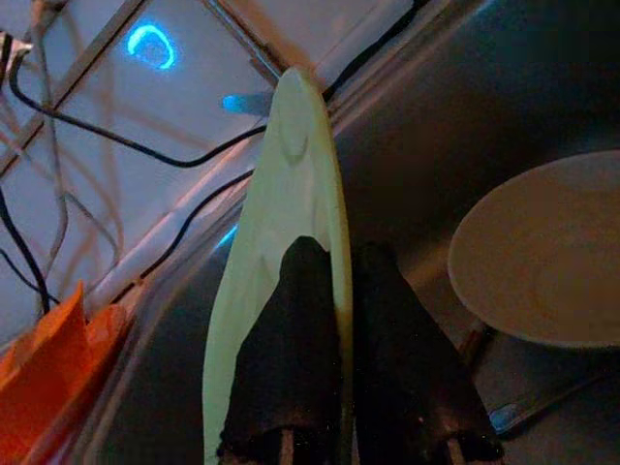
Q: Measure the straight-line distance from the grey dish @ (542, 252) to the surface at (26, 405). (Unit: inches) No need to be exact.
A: 17
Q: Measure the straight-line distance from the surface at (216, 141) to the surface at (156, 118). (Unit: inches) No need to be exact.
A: 3
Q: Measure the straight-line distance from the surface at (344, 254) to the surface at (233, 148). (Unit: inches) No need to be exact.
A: 14
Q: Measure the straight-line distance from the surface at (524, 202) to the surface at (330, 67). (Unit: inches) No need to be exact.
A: 9
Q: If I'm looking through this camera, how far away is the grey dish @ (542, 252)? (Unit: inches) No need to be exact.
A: 12
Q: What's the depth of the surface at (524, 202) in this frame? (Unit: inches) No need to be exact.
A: 13
